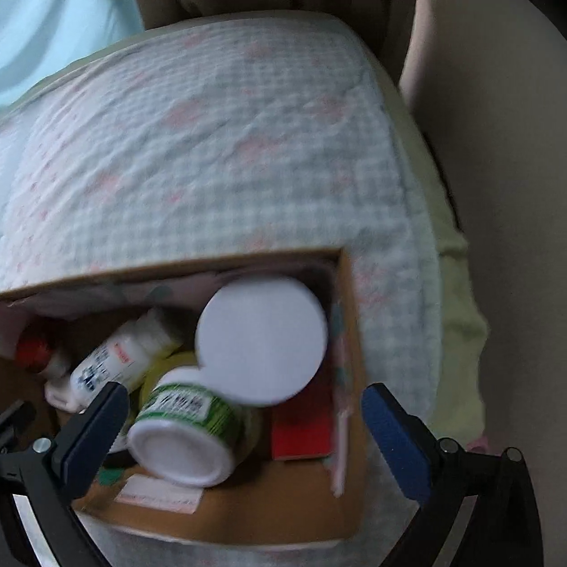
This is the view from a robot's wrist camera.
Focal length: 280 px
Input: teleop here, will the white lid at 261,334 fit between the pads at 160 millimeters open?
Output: Yep.
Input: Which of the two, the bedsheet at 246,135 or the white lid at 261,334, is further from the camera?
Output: That's the bedsheet.
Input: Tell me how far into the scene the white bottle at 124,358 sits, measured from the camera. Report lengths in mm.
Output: Approximately 192 millimeters.
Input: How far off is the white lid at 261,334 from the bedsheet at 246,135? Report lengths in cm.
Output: Just about 22 centimeters.
